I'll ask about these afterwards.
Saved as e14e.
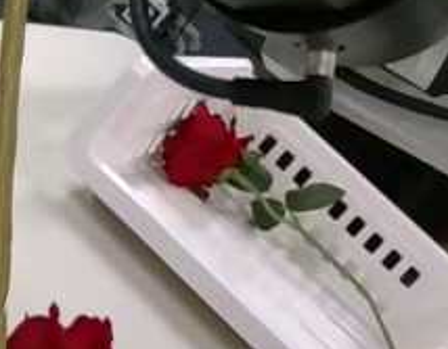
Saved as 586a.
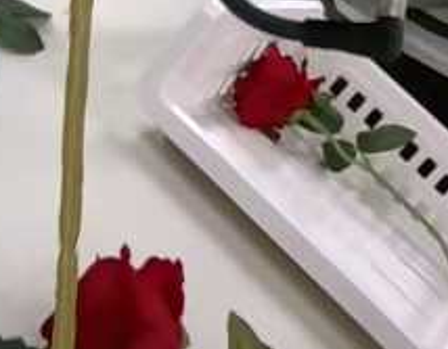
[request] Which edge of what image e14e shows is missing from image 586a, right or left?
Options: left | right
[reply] right
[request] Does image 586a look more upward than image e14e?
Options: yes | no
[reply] no
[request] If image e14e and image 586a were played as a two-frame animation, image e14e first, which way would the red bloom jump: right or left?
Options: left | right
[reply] right
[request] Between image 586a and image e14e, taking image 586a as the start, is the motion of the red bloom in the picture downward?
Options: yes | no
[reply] yes
